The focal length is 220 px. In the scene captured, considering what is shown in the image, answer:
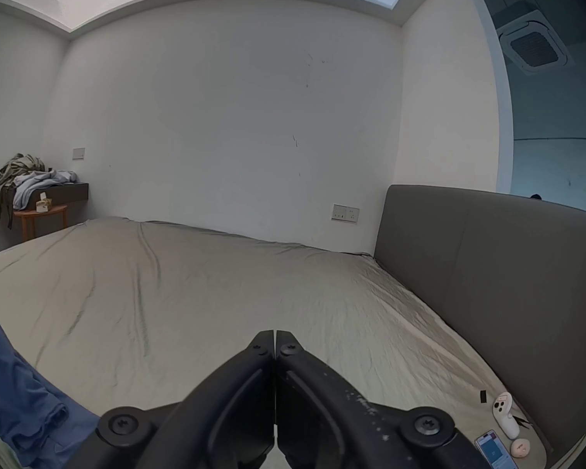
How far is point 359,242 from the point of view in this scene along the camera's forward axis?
1438mm

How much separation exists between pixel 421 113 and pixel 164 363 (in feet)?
5.155

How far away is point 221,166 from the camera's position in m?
1.292

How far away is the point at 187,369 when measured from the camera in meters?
0.357

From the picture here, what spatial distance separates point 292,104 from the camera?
1.225 meters

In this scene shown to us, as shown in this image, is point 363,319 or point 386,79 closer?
point 363,319

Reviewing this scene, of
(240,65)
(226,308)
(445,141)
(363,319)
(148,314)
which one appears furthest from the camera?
(240,65)

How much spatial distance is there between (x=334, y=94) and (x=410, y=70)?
23.47 inches

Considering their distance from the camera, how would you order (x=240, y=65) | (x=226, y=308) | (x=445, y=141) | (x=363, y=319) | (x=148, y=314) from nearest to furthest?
1. (x=148, y=314)
2. (x=226, y=308)
3. (x=363, y=319)
4. (x=445, y=141)
5. (x=240, y=65)

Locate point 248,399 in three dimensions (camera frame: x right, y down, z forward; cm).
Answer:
(-1.5, 5.8, 6.2)

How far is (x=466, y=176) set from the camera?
2.326ft

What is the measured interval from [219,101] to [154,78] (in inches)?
23.19

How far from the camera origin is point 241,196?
4.400ft

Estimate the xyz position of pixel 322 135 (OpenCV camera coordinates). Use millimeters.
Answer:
(187, -617, 1279)

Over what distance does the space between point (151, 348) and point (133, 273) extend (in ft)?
1.306

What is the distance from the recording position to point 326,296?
31.42 inches

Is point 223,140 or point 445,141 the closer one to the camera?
point 445,141

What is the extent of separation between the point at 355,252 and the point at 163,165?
1437 mm

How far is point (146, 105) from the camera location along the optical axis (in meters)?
1.144

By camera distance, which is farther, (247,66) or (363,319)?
(247,66)

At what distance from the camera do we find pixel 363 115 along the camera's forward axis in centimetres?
125.5

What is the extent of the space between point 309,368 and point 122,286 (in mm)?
749

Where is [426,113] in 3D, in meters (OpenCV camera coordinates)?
(0.768, -0.684, 0.981)
